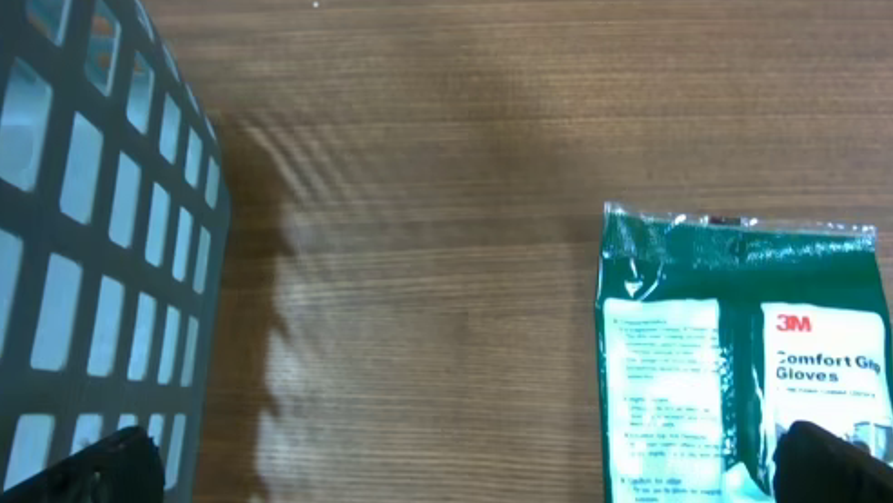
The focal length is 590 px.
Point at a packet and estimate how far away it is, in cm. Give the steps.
Pixel: (745, 331)
Edge pixels: (599, 390), (891, 385)
Size in pixels = √((891 − 599)² + (390 − 385)²) = 292 px
Actual size ≈ 13.1 cm
Distance from the camera = focal length × actual size / size in pixels = 590 × 13.1 / 292 = 26.5 cm
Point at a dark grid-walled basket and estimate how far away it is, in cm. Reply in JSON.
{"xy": [58, 202], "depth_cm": 14.4}
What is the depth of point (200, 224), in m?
0.238
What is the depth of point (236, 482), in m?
0.262
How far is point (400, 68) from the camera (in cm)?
32.0
